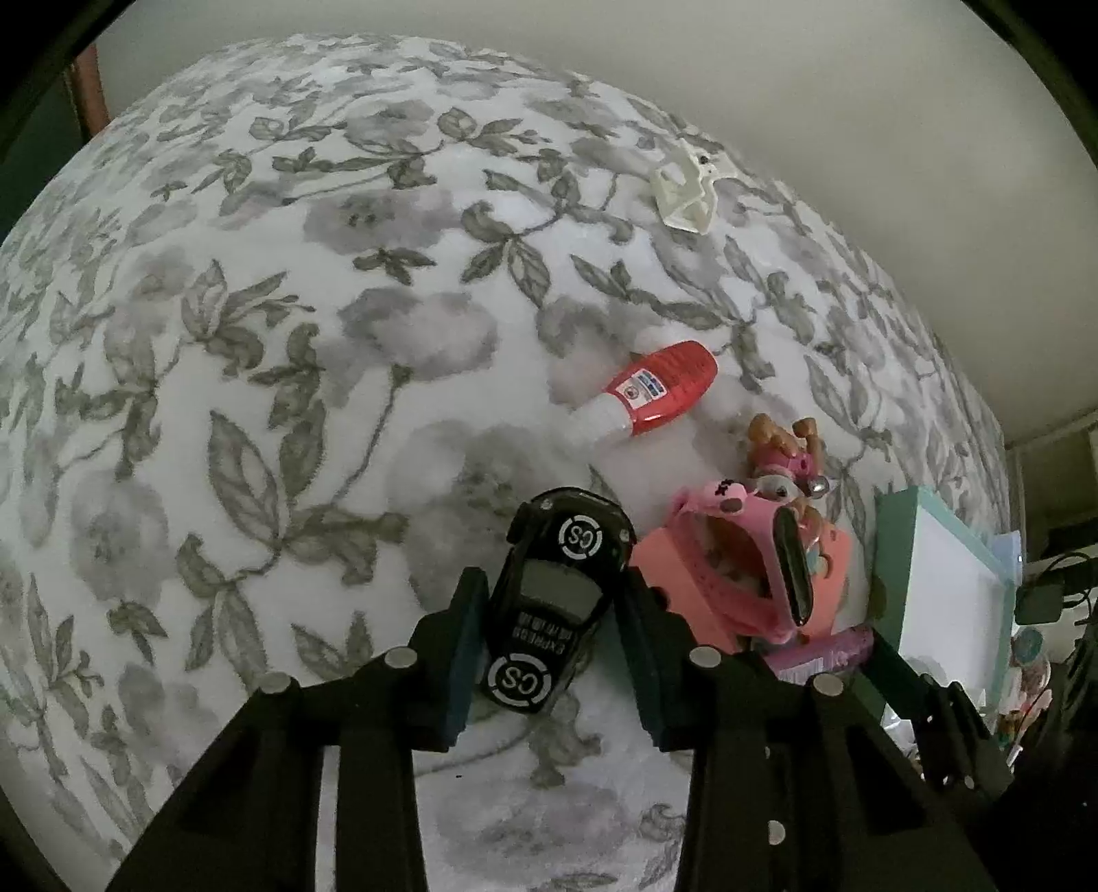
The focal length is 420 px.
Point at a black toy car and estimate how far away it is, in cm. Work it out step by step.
Location: (574, 540)
Opposite edges: (497, 581), (600, 618)
Apparent span = sqrt((600 - 497)^2 + (618 - 581)^2) = 109 px
Real span: about 2.9 cm
Distance from the camera = focal length * real span / apparent span = 420 * 2.9 / 109 = 11.2 cm
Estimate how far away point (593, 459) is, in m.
0.162
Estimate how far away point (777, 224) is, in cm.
24.9
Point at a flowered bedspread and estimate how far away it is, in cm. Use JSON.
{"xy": [307, 317], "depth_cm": 14.7}
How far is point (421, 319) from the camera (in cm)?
16.0
